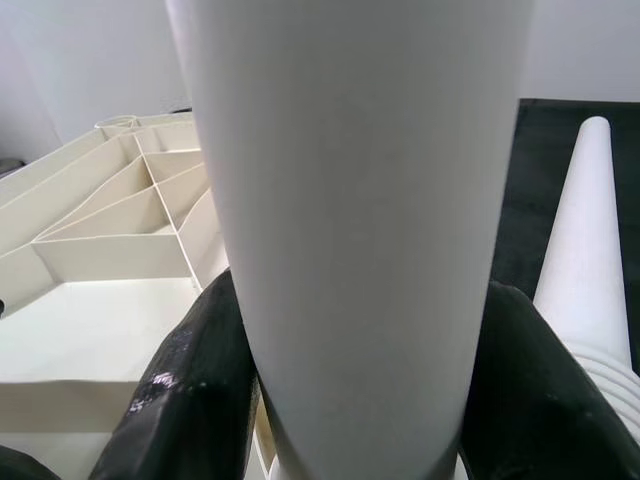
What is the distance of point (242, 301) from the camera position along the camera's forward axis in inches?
2.36

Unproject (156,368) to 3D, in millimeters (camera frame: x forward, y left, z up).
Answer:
(60, 25, -20)

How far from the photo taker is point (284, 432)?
2.55 inches

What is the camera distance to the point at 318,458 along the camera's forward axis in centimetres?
6.3

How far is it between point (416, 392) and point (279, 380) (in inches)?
0.79

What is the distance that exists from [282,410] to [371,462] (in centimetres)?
1.6

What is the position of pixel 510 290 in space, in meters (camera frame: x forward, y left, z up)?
(0.073, -0.035, -0.010)

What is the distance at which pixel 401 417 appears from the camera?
5.7 cm

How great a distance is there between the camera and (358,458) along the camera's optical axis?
6.1cm

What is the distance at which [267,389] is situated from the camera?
0.211 ft

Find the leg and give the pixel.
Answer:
[349, 199]

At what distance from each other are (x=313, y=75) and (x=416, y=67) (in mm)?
12

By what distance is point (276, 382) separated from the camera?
6.1cm

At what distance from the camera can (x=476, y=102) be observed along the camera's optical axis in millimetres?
53
